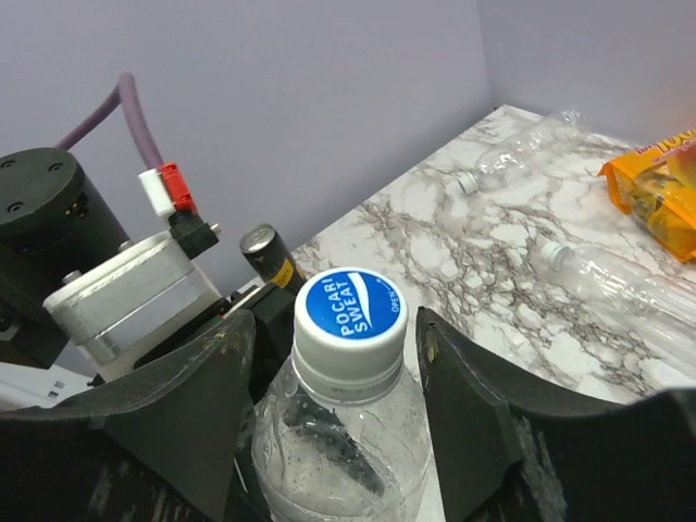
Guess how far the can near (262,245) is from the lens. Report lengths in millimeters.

About 568 millimeters

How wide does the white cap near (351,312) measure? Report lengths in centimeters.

About 3.1 centimeters

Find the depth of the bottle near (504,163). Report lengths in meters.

About 0.679 meters

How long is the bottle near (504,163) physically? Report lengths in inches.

About 8.1 inches

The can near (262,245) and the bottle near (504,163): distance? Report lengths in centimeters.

About 40.2 centimeters

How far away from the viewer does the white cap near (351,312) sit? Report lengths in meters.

About 0.121 meters

